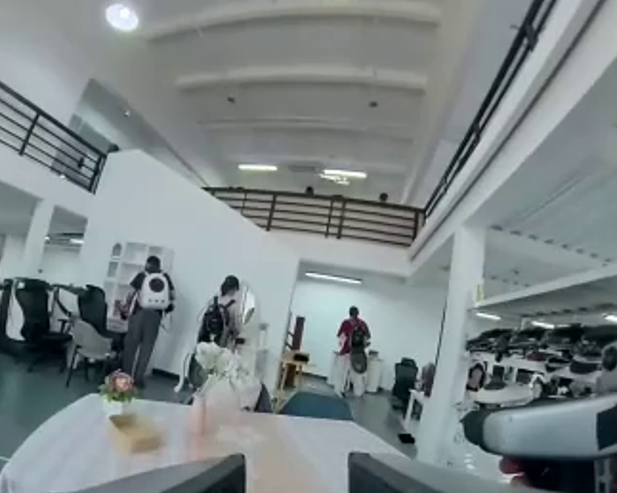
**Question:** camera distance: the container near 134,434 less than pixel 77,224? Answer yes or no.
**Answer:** Yes.

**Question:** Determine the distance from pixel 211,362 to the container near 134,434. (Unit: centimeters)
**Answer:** Roughly 30.5cm.

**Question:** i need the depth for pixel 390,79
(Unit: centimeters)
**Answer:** Roughly 472.7cm.

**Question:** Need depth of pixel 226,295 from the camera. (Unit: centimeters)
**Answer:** Roughly 314.2cm.

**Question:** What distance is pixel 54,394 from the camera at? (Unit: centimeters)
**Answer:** Roughly 195.1cm.

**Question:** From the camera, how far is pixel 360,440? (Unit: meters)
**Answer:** Roughly 0.906m.

